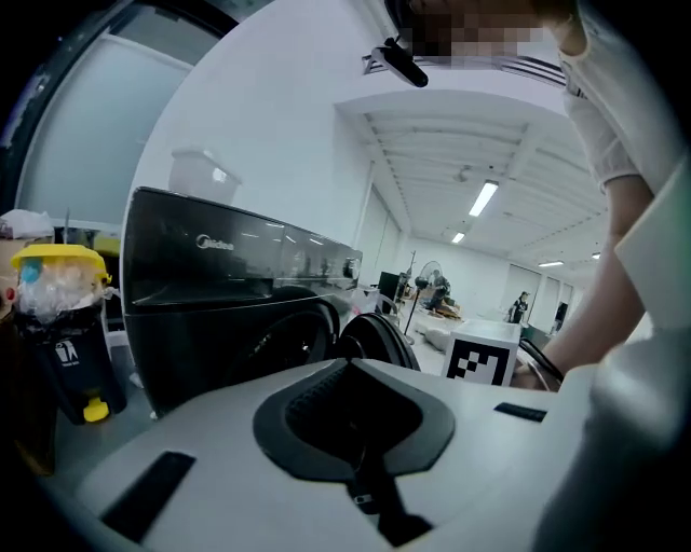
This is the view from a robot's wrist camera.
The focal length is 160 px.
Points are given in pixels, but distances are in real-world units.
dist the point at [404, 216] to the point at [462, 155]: 2.85 meters.
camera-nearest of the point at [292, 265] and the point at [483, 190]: The point at [292, 265].
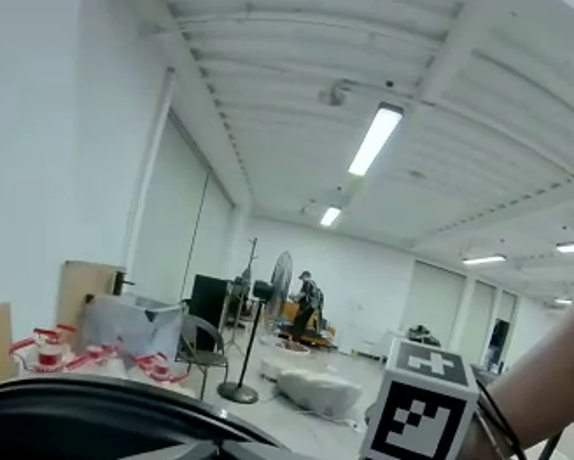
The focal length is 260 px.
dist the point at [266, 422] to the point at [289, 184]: 3.78 meters.
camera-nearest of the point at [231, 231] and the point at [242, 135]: The point at [242, 135].
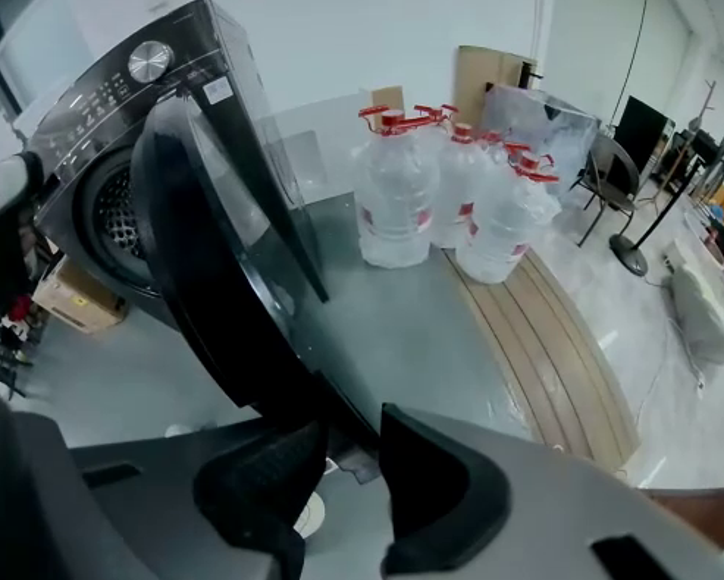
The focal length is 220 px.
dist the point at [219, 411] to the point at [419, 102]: 1.78 meters.
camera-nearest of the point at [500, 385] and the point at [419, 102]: The point at [500, 385].
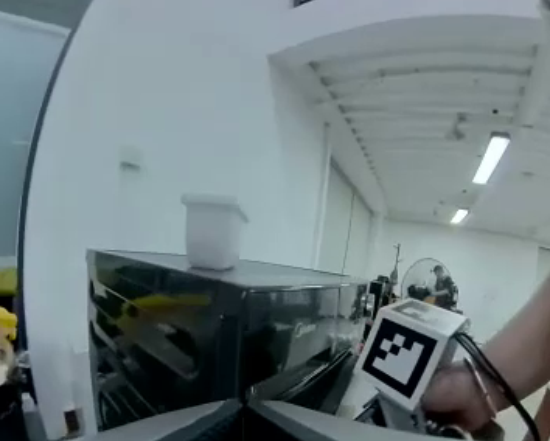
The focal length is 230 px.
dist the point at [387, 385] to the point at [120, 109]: 1.21 meters.
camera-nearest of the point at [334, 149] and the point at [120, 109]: The point at [120, 109].
